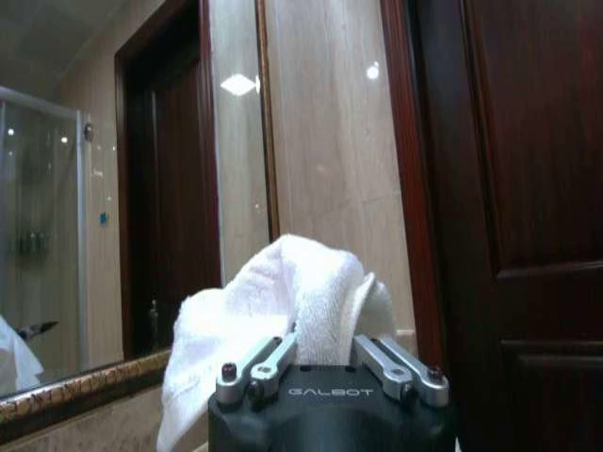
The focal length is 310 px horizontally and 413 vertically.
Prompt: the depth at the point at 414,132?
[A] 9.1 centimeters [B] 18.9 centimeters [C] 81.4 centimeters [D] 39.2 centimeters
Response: C

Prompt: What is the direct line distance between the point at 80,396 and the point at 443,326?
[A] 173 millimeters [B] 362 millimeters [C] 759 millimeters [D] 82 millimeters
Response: C

